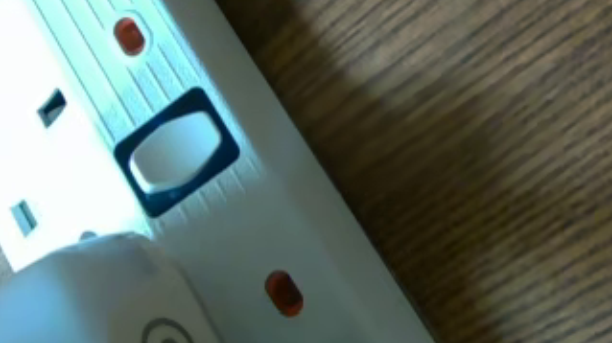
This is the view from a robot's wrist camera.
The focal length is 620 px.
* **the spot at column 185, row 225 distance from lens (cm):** 11
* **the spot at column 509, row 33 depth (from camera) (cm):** 10
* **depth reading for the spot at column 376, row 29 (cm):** 11
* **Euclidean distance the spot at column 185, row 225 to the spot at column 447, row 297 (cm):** 5
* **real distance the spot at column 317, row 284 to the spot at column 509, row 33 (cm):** 5
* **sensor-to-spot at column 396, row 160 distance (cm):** 11
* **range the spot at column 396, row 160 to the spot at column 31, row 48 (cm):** 7
